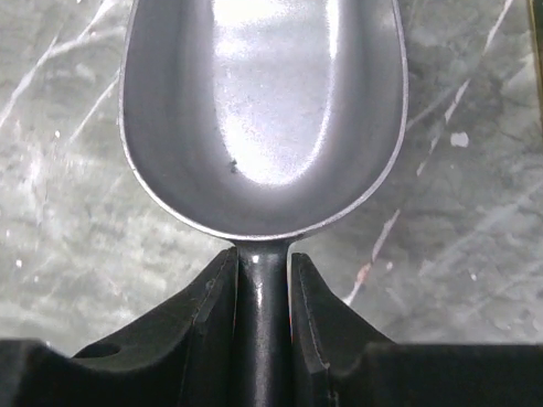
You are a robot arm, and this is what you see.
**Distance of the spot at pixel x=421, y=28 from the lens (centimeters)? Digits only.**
18.2

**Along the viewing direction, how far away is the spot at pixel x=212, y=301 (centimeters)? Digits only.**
9.9

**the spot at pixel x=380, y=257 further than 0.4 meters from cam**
no

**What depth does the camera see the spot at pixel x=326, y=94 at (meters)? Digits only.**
0.156

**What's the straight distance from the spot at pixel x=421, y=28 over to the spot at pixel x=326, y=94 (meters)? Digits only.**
0.057

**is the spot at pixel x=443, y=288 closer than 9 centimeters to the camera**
no

